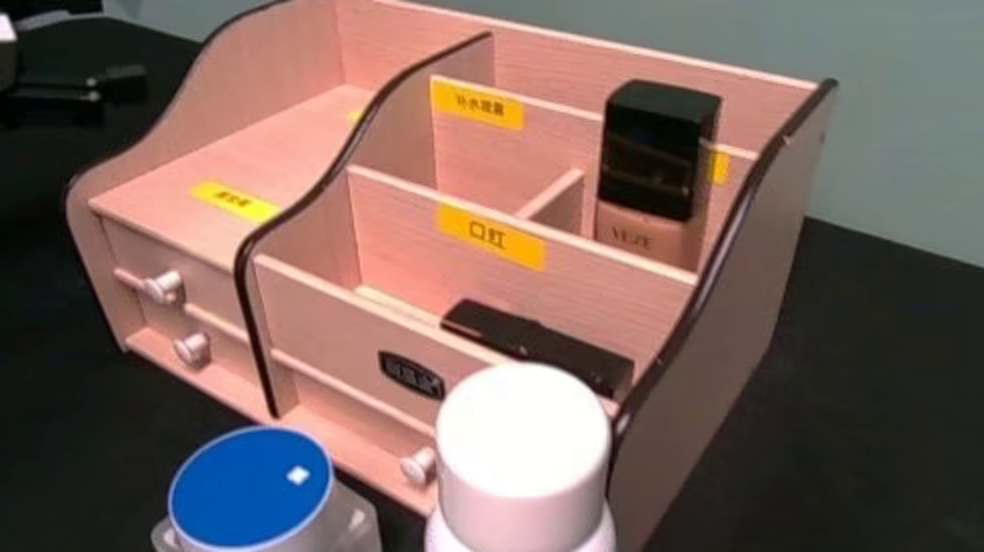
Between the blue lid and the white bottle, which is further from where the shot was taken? the blue lid
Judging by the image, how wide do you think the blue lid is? 2.0 inches
